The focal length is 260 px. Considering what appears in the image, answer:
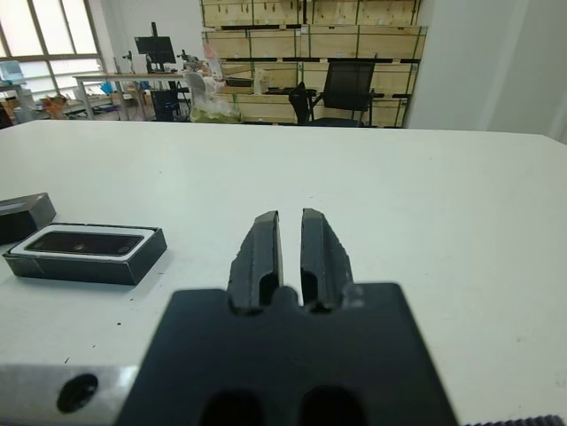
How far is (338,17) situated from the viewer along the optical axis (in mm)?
2328

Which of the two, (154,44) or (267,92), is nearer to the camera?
(267,92)

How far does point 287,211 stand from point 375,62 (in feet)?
8.278

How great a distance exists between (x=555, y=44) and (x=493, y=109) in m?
0.522

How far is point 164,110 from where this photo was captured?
3407mm

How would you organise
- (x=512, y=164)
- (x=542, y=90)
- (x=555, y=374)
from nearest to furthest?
(x=555, y=374)
(x=512, y=164)
(x=542, y=90)

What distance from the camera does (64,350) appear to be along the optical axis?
5.89 inches

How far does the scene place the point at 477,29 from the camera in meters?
1.916

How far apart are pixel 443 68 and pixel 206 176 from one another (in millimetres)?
2541

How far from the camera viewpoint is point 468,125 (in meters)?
2.179

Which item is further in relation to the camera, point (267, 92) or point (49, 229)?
point (267, 92)

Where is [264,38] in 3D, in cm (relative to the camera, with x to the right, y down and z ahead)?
(-25.3, -169.6, 235.1)

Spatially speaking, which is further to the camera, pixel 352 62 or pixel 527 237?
pixel 352 62

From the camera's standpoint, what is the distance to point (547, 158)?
47.1 cm

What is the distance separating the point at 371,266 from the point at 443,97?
2.588m

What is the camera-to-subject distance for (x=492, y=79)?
1972 mm

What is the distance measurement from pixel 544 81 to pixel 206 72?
2699 mm

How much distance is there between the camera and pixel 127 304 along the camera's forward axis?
18.0 centimetres

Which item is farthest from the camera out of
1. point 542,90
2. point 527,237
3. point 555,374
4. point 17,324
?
point 542,90

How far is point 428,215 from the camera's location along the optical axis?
29.0cm

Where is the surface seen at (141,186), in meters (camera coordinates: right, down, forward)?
(-0.202, -0.055, 0.351)

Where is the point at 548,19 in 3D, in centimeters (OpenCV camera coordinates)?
(172.8, -140.1, 164.8)

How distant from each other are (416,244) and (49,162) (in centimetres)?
57.2
